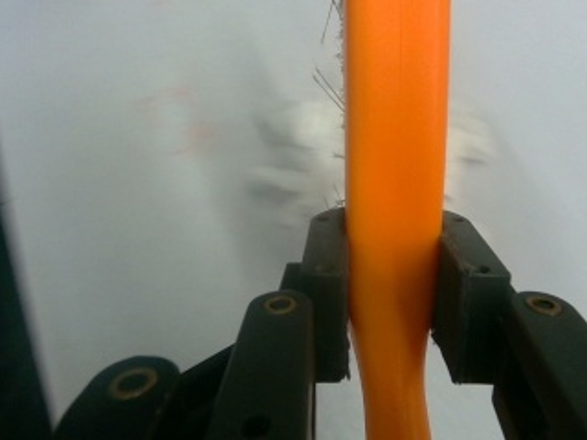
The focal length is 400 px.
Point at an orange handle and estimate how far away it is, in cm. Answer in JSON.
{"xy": [397, 39], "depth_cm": 7.9}
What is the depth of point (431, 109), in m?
0.083
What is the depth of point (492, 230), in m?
0.231
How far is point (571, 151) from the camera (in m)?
0.252
